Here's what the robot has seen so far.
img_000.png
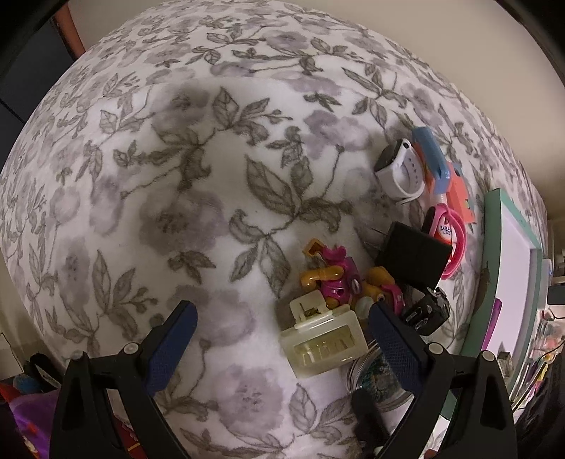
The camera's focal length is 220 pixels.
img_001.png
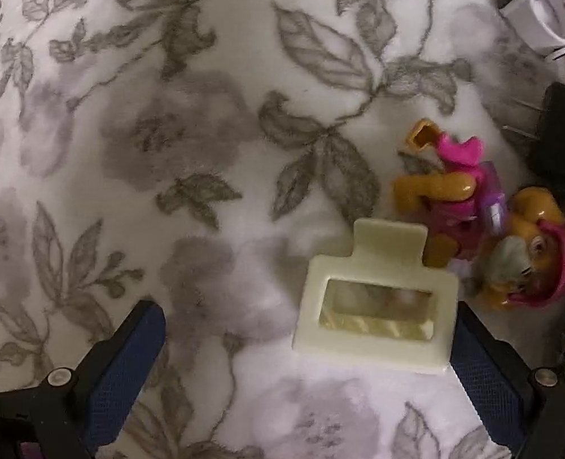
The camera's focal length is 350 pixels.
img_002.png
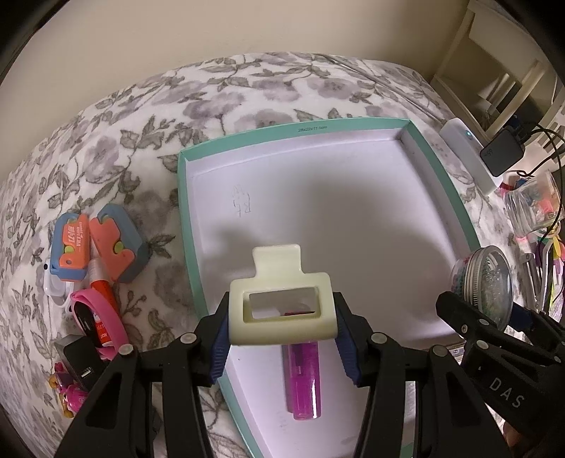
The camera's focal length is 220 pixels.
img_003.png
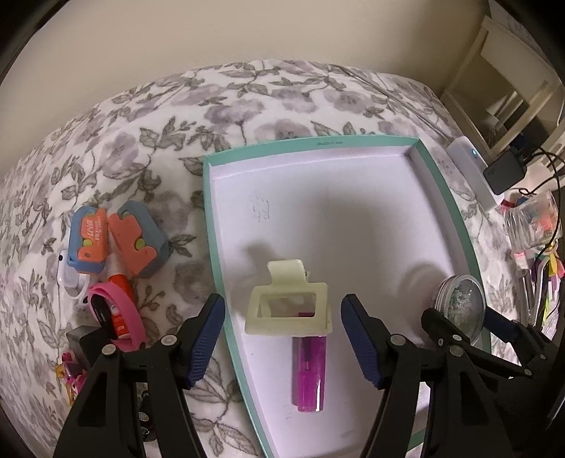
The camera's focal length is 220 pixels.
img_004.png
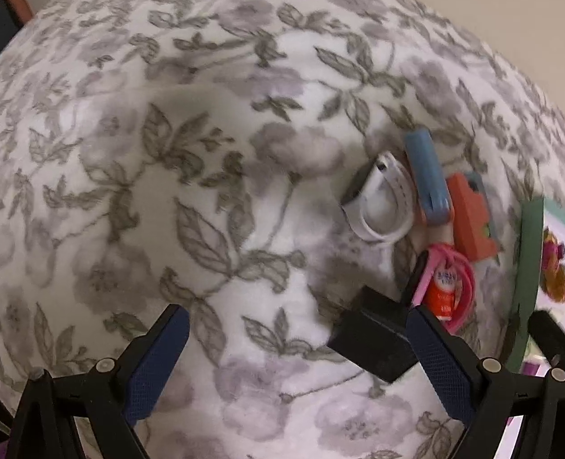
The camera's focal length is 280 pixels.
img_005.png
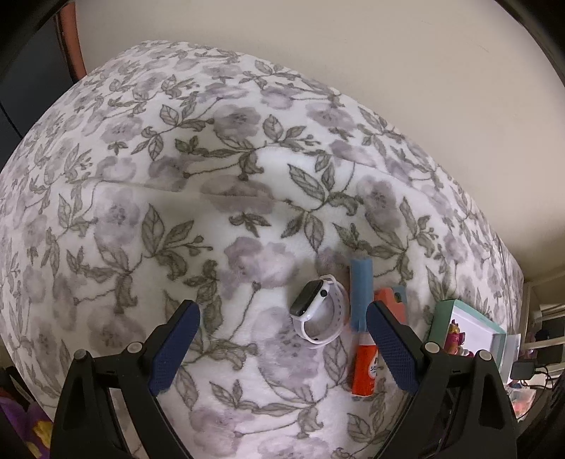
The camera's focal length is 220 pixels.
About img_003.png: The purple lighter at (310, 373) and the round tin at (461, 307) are 14 cm apart.
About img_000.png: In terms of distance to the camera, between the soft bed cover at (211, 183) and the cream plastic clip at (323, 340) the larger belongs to the soft bed cover.
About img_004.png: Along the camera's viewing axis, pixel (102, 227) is 17 cm out.
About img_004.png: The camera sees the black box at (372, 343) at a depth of 14 cm.
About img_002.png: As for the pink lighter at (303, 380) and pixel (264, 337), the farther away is the pink lighter at (303, 380).
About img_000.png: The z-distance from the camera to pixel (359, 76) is 20 cm.
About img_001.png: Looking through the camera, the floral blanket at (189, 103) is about 14 cm away.
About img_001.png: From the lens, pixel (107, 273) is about 15 cm away.
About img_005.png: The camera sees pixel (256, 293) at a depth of 19 cm.
